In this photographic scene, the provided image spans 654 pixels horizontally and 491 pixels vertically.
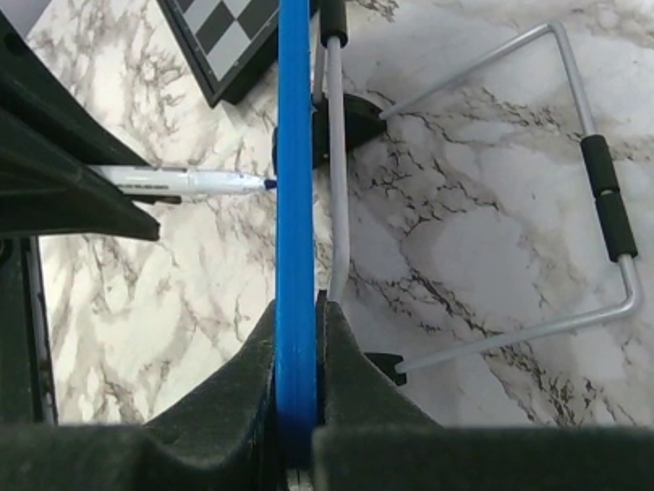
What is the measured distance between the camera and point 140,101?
56.4cm

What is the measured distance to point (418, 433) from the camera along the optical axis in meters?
0.034

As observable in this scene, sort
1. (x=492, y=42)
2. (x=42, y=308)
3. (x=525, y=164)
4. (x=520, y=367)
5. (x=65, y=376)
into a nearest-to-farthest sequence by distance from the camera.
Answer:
(x=520, y=367) → (x=525, y=164) → (x=492, y=42) → (x=65, y=376) → (x=42, y=308)

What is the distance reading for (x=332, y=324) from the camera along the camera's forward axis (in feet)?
0.409

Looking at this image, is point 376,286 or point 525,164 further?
point 376,286

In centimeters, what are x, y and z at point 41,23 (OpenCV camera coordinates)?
(-37.2, -28.9, 82.0)

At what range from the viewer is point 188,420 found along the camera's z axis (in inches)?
3.22

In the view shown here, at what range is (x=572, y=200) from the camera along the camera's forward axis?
0.883 feet

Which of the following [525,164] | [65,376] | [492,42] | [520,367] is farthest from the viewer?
[65,376]

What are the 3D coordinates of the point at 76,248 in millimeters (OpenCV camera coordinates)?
(-218, 3, 555)

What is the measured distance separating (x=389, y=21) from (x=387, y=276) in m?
0.162

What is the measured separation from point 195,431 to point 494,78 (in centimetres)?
27.9

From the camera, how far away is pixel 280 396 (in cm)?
9.3

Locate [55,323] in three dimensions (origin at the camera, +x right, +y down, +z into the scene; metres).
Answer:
(-0.228, 0.065, 0.537)

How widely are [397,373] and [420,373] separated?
1.1 cm

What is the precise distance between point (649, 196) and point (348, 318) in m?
0.152

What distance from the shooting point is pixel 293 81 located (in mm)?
119

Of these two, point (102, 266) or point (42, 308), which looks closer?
point (102, 266)

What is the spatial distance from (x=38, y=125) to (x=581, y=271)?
0.219 meters

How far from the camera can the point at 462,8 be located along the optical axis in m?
0.345

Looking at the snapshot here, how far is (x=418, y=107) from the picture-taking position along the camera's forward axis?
34.2cm

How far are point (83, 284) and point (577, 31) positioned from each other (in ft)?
1.367

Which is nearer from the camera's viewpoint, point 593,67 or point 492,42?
point 593,67
